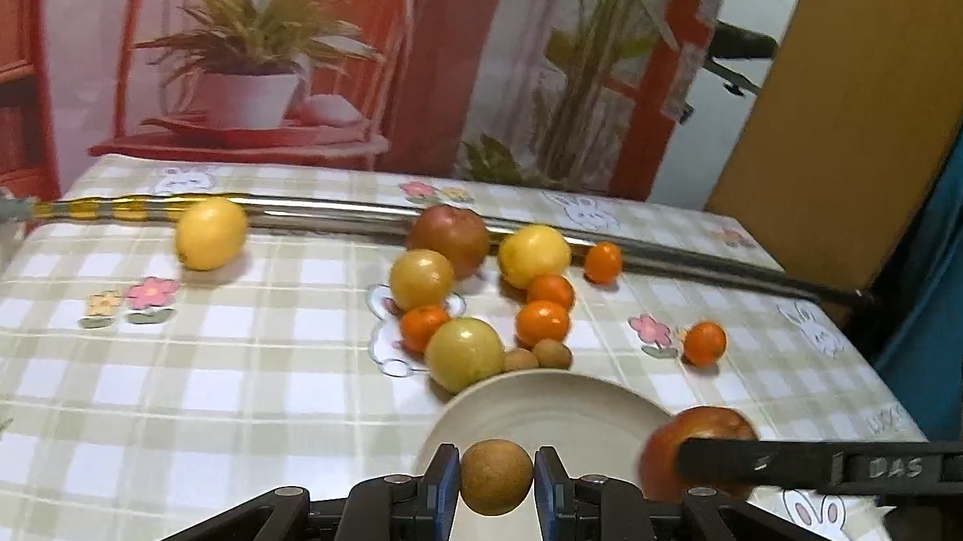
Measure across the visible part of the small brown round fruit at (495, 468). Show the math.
Real span ~ 2.1 cm
Endpoints: (494, 516), (497, 439)
Apparent span = sqrt((497 - 494)**2 + (516 - 439)**2) = 77 px
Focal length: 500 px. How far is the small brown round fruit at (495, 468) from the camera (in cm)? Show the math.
Depth = focal length * real span / apparent span = 500 * 2.1 / 77 = 13.6 cm
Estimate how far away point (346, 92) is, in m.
0.59
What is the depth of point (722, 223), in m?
0.67
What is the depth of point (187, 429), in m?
0.23
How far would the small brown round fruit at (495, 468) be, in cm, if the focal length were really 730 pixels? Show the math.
Depth = focal length * real span / apparent span = 730 * 2.1 / 77 = 19.9 cm
